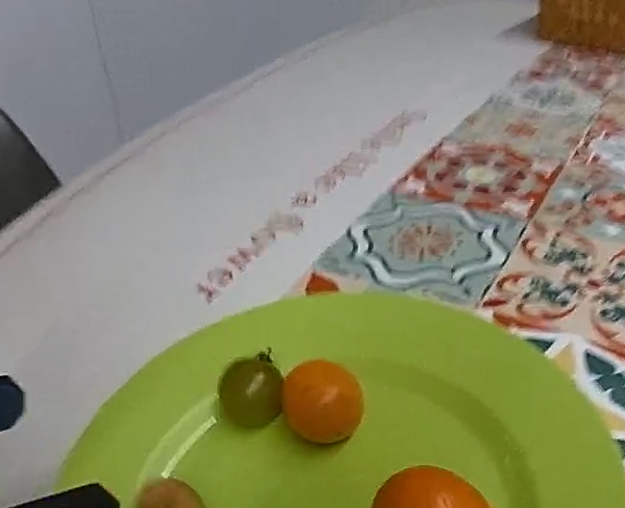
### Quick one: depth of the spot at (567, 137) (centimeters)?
Looks like 44.8 centimeters.

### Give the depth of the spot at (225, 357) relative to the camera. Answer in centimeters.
Roughly 26.3 centimeters.

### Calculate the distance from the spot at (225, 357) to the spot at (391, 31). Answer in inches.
I'd say 25.6 inches.

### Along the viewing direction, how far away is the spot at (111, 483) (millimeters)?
Close to 218 millimeters.

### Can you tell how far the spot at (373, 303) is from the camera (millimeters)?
Estimated at 272 millimeters.

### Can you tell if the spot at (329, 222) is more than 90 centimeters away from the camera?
Nope.

